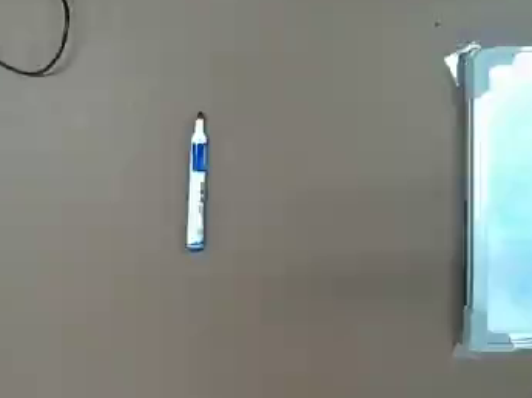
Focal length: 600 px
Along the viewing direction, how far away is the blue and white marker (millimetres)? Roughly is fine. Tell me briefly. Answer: About 589 mm from the camera.
